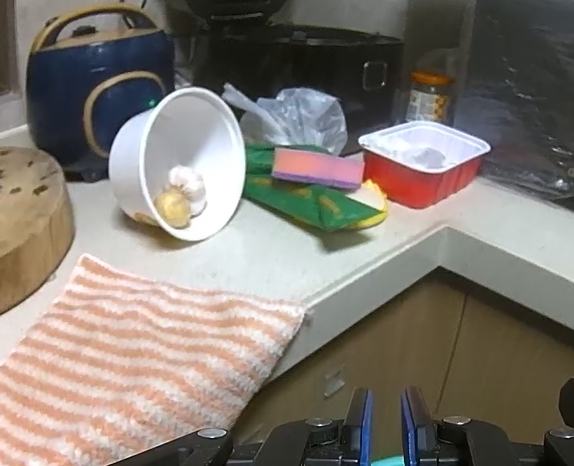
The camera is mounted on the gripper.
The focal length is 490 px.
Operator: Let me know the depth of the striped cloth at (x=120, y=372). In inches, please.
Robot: It's 12.2 in away.
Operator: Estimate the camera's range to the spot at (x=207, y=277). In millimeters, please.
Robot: I'd estimate 425 mm.
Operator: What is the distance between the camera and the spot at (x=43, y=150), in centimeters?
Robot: The camera is 57.7 cm from the spot at (x=43, y=150).
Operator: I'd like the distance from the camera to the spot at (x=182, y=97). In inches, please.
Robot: Its depth is about 17.7 in.
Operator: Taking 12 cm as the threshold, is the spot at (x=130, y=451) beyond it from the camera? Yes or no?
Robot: yes
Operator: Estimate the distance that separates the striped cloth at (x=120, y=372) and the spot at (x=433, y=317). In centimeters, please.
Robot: About 39.0 cm apart.
